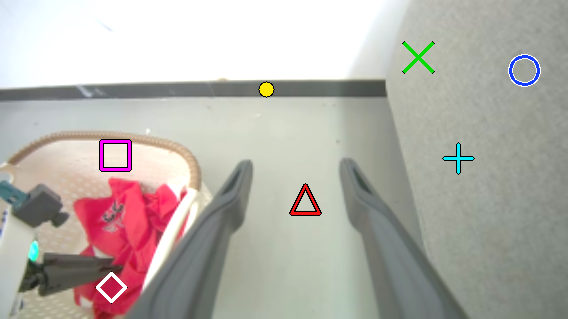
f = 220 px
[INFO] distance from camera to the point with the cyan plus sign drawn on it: 15.8 centimeters
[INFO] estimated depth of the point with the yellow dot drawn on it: 46.4 centimeters
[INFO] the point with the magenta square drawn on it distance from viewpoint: 28.7 centimeters
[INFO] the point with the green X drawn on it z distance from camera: 22.1 centimeters
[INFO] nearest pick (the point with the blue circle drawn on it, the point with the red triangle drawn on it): The point with the blue circle drawn on it
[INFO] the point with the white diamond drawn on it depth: 24.8 centimeters
